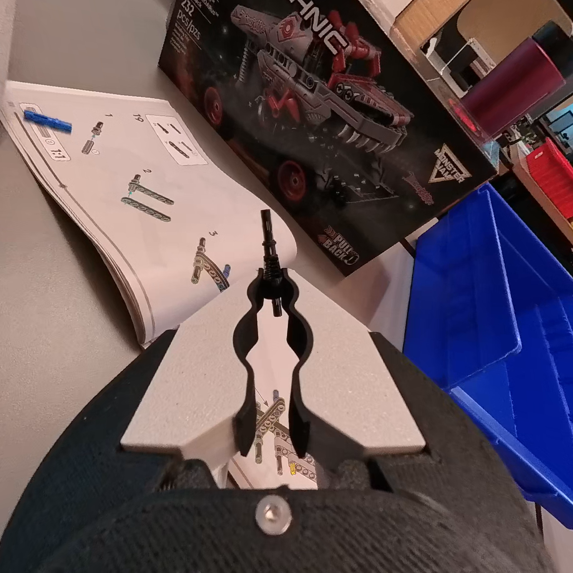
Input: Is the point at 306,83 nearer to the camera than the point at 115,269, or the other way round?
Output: It looks like the point at 115,269 is nearer.
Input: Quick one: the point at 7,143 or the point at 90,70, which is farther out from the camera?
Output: The point at 90,70 is deeper.
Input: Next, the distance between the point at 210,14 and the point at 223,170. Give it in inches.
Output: Around 4.4 in, point to point.
